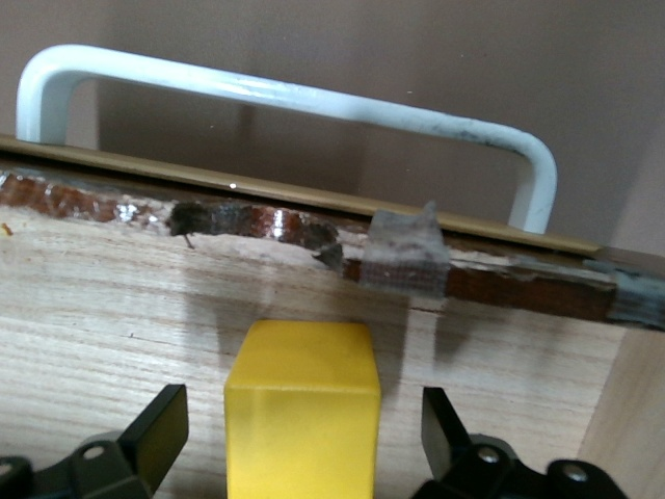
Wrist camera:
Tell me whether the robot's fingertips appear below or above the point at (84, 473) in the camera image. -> above
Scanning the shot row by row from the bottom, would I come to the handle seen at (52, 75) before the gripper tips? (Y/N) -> N
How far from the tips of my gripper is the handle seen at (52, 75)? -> 141 millimeters
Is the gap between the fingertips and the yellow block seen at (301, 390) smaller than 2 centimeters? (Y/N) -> N
